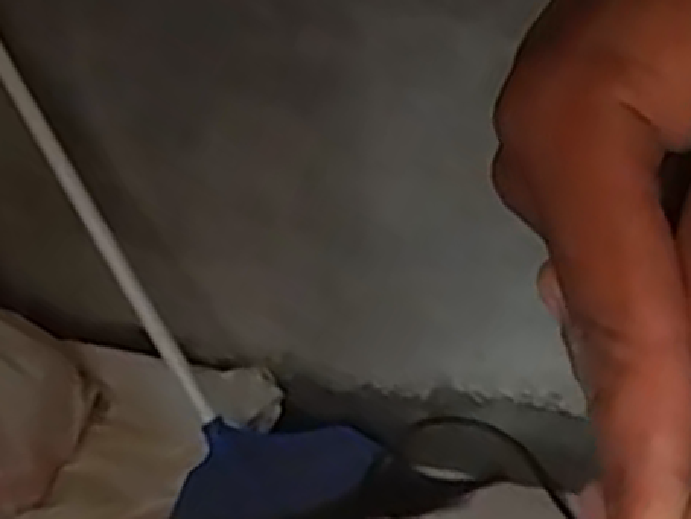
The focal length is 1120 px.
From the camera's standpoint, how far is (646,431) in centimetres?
18.4

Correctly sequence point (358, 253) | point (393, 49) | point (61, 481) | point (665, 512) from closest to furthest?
point (665, 512), point (393, 49), point (358, 253), point (61, 481)

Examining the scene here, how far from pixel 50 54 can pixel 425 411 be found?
53.8cm

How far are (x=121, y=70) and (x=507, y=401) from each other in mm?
527

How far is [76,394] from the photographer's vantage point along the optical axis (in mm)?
1294

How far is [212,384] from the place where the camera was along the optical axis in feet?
4.233

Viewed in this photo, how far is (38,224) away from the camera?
137.5 centimetres

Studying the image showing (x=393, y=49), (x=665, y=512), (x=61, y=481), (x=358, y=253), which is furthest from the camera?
(x=61, y=481)

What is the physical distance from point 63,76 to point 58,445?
0.405 meters

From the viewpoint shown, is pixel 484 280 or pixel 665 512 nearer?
pixel 665 512

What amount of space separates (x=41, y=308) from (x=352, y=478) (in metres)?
0.439

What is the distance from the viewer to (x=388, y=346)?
121.1 centimetres

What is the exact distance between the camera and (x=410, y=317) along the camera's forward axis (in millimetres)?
1195

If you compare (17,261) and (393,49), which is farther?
(17,261)

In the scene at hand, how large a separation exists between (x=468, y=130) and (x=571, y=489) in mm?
416

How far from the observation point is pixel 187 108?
120.1 centimetres

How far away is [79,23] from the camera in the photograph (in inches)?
46.10

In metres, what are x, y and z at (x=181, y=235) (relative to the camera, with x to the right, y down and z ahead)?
(-0.176, -0.027, 1.232)

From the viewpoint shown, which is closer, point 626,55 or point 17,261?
point 626,55

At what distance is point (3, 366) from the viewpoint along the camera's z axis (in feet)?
3.911

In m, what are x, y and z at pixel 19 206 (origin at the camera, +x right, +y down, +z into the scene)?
(-0.381, -0.063, 1.354)

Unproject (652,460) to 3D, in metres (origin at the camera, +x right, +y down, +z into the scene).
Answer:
(0.051, 0.033, 0.183)

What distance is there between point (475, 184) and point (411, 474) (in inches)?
13.75
